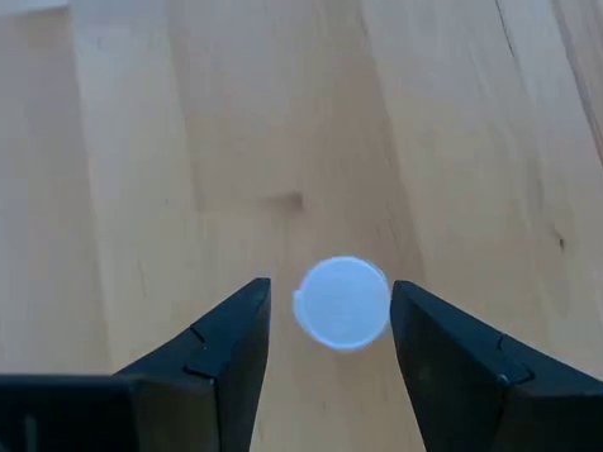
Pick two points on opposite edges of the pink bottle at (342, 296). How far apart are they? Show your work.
Actual size: about 2.7 cm
Edge pixels: (342, 256), (342, 350)
Size in pixels = 350 - 256 = 94 px
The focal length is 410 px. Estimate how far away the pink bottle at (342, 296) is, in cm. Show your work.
Distance from the camera = focal length * actual size / size in pixels = 410 * 2.7 / 94 = 11.8 cm
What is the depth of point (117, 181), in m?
0.189
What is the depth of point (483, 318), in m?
0.180
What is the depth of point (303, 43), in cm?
20.2
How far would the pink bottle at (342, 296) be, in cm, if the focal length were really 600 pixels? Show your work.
Distance from the camera = focal length * actual size / size in pixels = 600 * 2.7 / 94 = 17.2 cm
